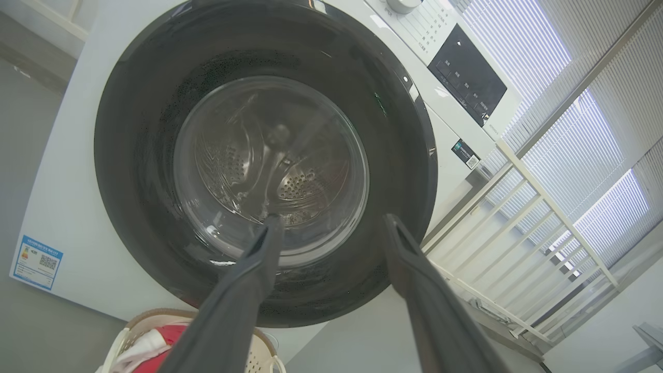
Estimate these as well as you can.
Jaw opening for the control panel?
Approx. 84 mm.

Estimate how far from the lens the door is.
Approx. 363 mm.

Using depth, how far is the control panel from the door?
Approx. 547 mm.

